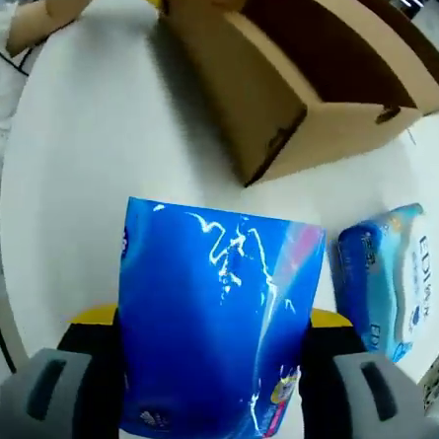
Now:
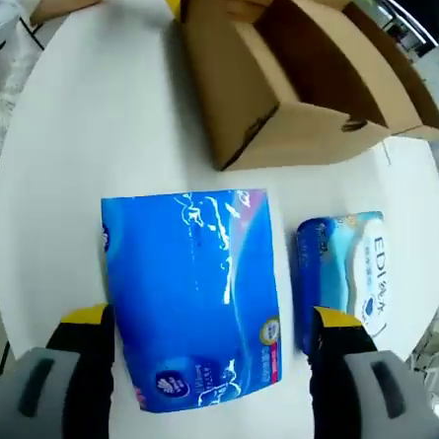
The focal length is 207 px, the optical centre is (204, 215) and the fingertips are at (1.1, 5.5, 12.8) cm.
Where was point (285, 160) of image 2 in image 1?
[318, 162]
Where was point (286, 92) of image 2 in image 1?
[305, 90]
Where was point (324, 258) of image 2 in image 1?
[371, 272]
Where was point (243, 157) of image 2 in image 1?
[269, 171]
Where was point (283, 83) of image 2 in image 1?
[298, 79]
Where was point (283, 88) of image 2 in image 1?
[300, 85]
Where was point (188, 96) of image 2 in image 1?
[191, 92]
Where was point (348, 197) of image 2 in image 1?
[384, 192]
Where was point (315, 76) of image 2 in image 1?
[325, 60]
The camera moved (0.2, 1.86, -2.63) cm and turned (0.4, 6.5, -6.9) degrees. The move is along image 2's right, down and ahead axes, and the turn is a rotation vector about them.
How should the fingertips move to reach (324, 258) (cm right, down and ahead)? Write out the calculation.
Same point in image 1: (371, 272)
Lens distortion: too large to triangulate
Depth by eye ≈ 14.0 cm
Right of the camera ≈ 9.3 cm
Down from the camera ≈ 3.4 cm
Offset = (right, down, depth) - fingertips = (9.3, 3.4, 14.0) - (1.1, 5.5, 12.8) = (8.2, -2.1, 1.2) cm
Between the fingers? no
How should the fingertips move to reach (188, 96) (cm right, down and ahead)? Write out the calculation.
Same point in image 1: (191, 92)
Lens distortion: too large to triangulate
Depth by eye ≈ 18.4 cm
Right of the camera ≈ -1.6 cm
Down from the camera ≈ -12.0 cm
Offset = (right, down, depth) - fingertips = (-1.6, -12.0, 18.4) - (1.1, 5.5, 12.8) = (-2.7, -17.5, 5.6) cm
Between the fingers? no
